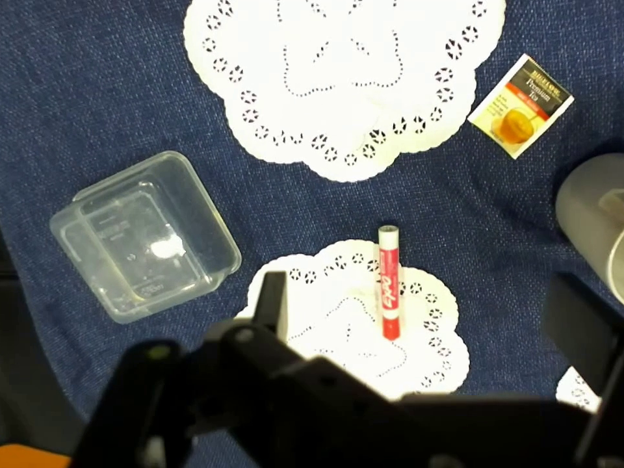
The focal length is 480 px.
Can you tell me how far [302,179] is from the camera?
1.425 ft

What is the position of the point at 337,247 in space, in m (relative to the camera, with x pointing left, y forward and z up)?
(-0.024, 0.455, -0.013)

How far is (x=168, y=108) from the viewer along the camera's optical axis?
0.425 meters

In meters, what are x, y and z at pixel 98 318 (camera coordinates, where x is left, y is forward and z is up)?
(0.231, 0.524, -0.091)

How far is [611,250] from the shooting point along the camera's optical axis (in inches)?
12.20

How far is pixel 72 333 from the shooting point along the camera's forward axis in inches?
21.06

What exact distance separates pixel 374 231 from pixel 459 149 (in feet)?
0.348

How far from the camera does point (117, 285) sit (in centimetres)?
43.3

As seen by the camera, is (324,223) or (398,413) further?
(324,223)

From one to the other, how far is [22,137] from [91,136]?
0.225ft

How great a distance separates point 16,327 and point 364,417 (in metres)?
1.107

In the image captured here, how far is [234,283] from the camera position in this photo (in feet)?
1.601

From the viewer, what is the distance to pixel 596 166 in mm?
372

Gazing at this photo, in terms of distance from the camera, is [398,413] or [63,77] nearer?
[398,413]

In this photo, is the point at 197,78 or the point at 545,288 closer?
the point at 197,78

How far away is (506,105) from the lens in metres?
0.387

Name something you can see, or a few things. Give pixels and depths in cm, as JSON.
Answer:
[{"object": "yellow-and-dark tea packet", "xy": [521, 108], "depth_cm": 38.6}]

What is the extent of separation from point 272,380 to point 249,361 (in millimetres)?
13
